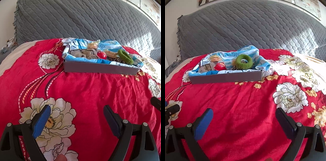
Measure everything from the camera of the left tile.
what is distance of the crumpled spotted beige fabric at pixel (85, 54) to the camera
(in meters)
The range from the camera to the crumpled spotted beige fabric at pixel (85, 54) is 0.253 m.
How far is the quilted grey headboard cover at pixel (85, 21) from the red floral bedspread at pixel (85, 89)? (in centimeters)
The distance of the quilted grey headboard cover at pixel (85, 21) from the red floral bedspread at pixel (85, 89) is about 58.1 cm.
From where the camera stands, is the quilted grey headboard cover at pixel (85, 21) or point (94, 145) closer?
Out of the quilted grey headboard cover at pixel (85, 21) and point (94, 145), closest to the camera is point (94, 145).
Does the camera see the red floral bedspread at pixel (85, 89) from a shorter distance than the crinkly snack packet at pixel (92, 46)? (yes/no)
Yes.
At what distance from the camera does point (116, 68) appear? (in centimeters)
Point (116, 68) lies at roughly 24.6 cm from the camera.
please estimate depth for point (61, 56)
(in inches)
In camera coordinates, point (61, 56) has a depth of 12.0 in.
